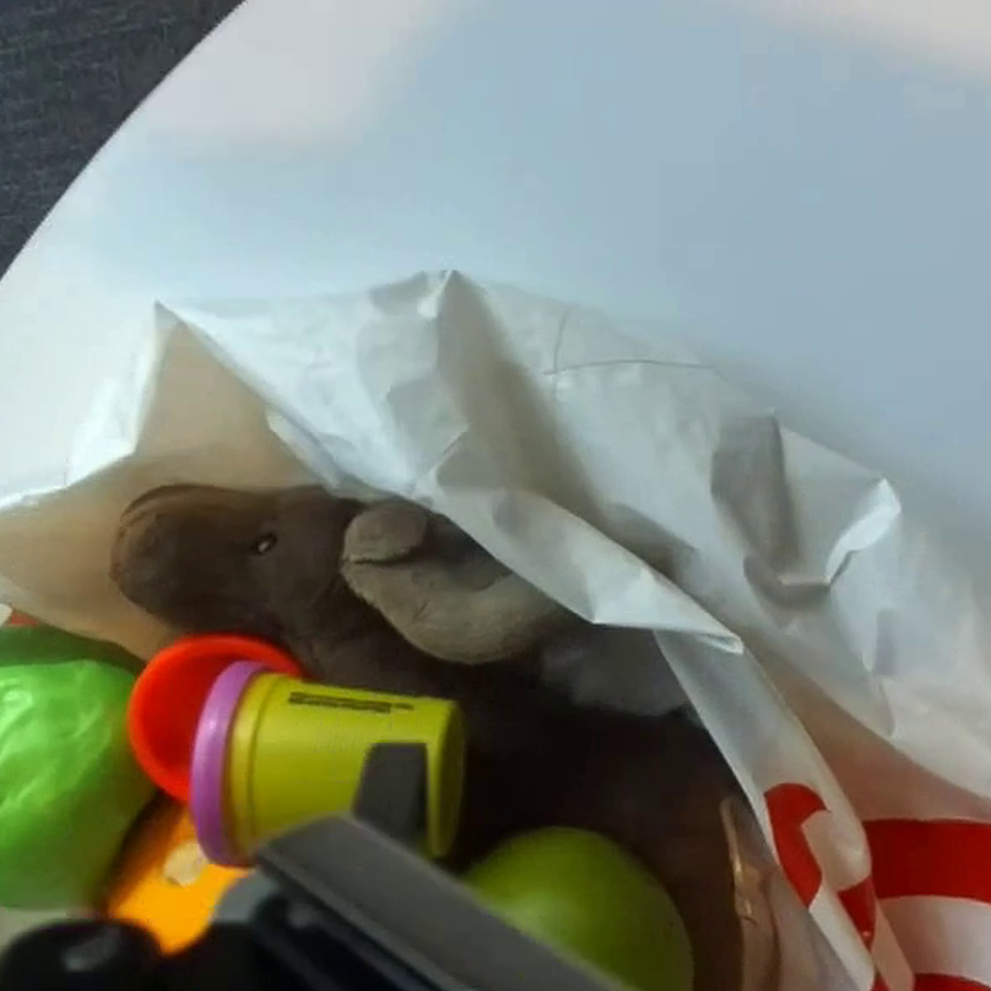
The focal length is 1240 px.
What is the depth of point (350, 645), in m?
0.317
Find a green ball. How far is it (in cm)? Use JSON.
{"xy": [10, 787], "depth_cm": 32.1}
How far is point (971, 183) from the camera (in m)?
0.324
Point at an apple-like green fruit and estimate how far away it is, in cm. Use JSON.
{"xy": [559, 880], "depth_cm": 29.6}
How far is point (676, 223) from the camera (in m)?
0.335
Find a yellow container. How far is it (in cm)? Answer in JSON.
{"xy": [311, 728], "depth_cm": 28.5}
